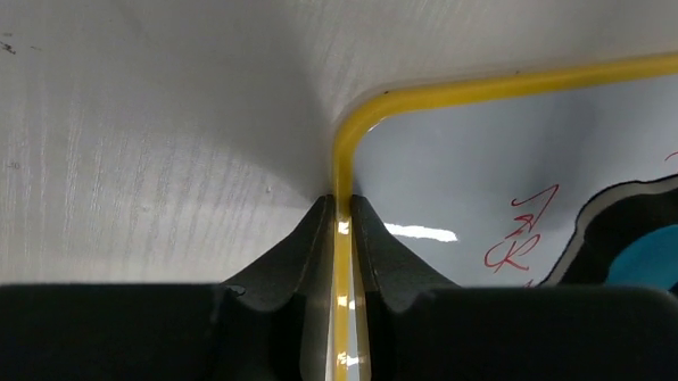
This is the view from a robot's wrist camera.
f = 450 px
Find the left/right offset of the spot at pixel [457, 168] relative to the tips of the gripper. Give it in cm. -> Right: 4.1 centimeters.
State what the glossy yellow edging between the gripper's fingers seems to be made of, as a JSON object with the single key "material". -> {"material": "plastic"}
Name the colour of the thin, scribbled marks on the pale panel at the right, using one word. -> Red
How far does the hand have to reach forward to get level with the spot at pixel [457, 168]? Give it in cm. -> 1.3 centimeters.
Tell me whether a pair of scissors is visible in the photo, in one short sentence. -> No, there are no scissors in view.
